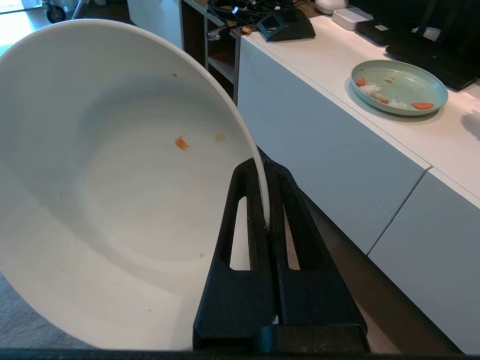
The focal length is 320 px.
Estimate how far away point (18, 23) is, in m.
1.78
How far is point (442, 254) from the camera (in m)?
0.58
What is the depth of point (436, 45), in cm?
81.9
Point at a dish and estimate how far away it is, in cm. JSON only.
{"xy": [400, 88], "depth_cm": 71.5}
